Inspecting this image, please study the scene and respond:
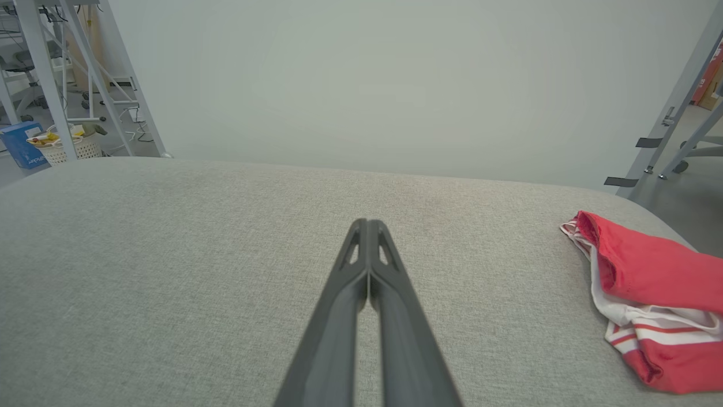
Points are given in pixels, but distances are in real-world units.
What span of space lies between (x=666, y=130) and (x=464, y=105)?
398mm

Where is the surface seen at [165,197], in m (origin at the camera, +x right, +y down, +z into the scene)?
(-0.275, -0.008, 0.390)

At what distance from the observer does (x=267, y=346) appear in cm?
22.0

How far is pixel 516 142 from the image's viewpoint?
2.007 ft

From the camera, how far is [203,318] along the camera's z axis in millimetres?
237

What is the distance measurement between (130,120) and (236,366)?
2408 millimetres

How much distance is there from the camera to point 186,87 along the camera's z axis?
0.691 m

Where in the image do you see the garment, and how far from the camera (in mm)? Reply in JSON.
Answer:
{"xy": [654, 289], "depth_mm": 226}

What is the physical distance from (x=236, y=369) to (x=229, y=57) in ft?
2.127

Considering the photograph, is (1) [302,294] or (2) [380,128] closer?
(1) [302,294]

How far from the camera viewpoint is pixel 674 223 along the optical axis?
1048mm

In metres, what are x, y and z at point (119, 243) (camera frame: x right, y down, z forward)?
(-0.275, 0.045, 0.311)

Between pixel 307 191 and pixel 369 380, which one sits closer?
pixel 369 380

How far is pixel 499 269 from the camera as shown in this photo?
28.4 cm

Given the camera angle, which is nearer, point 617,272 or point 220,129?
point 617,272

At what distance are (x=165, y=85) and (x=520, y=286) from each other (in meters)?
0.867

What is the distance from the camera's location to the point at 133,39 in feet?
2.114

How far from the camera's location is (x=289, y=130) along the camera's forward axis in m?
0.699
